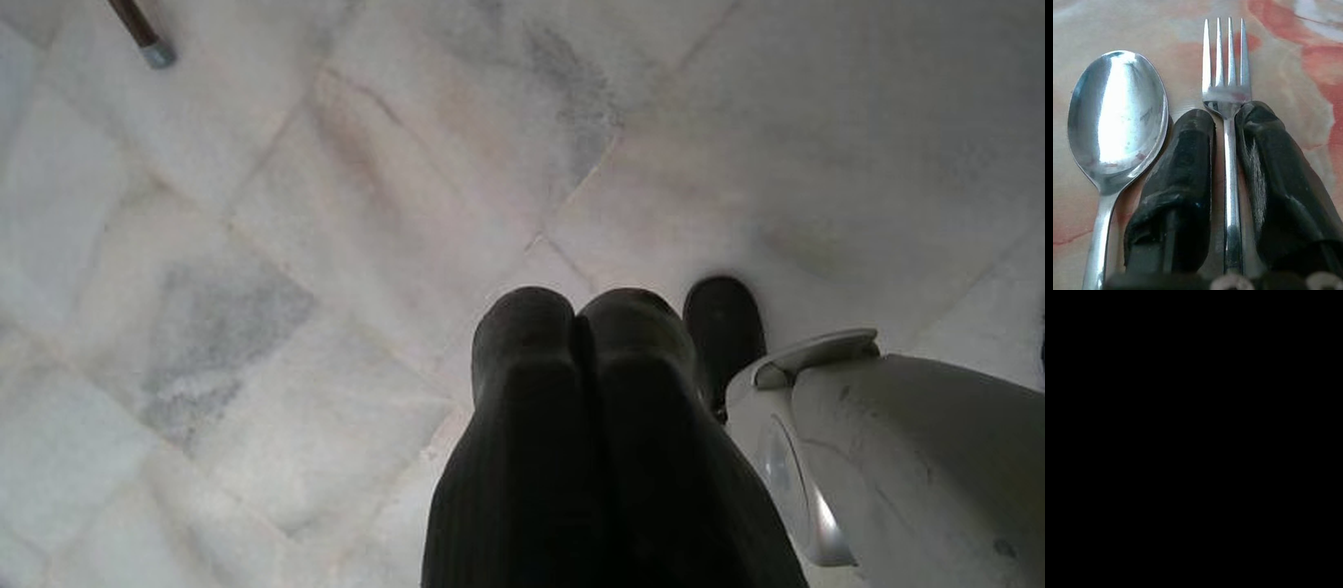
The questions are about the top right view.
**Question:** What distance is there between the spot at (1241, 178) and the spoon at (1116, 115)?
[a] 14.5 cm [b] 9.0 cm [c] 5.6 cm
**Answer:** c

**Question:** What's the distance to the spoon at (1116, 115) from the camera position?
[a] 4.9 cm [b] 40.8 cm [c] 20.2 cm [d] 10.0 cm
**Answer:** d

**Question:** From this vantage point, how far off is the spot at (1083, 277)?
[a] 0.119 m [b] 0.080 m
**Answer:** b

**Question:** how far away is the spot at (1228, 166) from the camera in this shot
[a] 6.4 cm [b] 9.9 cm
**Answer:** b

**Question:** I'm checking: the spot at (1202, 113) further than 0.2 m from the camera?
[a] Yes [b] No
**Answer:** b

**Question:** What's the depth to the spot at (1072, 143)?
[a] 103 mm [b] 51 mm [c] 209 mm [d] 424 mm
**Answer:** a

